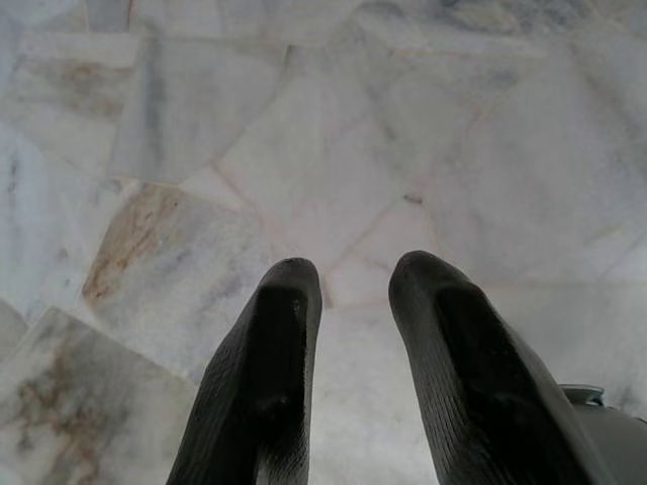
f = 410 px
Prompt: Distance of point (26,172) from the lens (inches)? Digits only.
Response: 35.8

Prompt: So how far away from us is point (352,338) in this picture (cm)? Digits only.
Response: 68.5

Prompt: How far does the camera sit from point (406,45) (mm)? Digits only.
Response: 752

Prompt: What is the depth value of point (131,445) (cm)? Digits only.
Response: 77.2

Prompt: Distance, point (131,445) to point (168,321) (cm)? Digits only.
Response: 24.0

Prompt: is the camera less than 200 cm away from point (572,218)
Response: Yes

